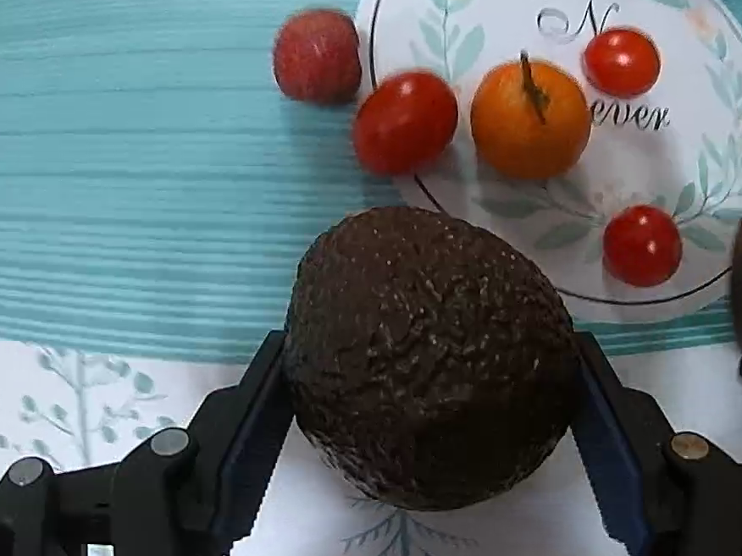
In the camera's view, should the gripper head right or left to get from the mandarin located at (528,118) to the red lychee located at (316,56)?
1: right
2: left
2

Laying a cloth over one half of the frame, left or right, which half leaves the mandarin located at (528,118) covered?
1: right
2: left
1

